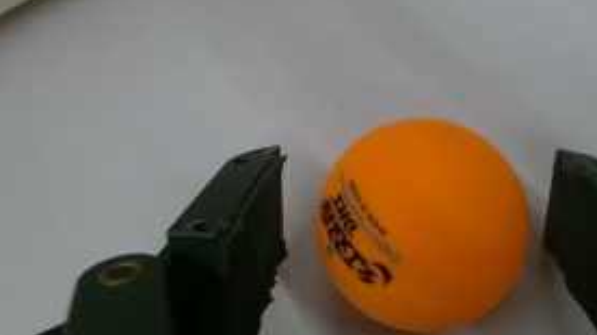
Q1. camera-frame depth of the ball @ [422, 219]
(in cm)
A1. around 7.5 cm

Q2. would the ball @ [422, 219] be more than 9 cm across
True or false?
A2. false

